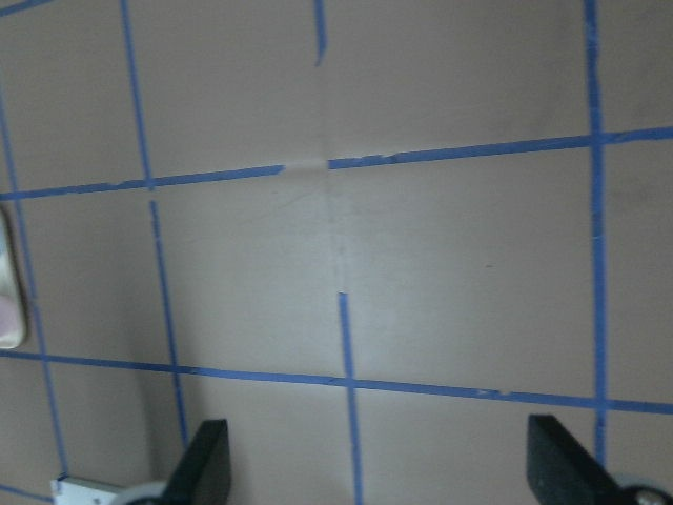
farther of the point at (369, 247) and the point at (190, 345) - The point at (190, 345).
the point at (425, 409) depth from viewpoint - 53 cm.
lens-to-point at (83, 320) distance - 68 cm.
